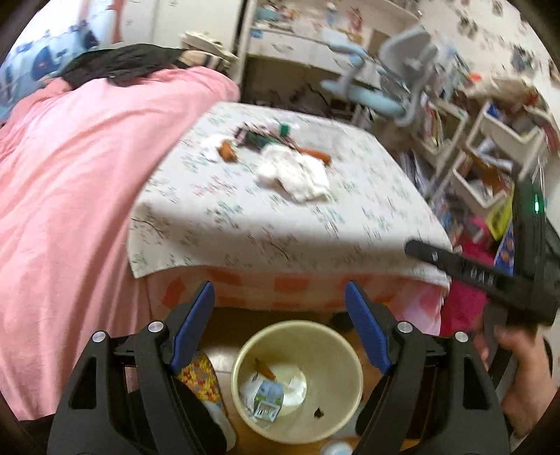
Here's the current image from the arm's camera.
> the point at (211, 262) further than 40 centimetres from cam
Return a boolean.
False
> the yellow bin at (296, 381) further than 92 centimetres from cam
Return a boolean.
False
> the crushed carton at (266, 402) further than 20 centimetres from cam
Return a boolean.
True
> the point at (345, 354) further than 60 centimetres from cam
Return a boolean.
False
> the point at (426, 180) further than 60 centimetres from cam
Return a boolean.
True
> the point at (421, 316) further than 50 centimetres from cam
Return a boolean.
False
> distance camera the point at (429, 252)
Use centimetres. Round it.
15 centimetres.
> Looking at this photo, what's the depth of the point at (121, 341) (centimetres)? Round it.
6 centimetres.
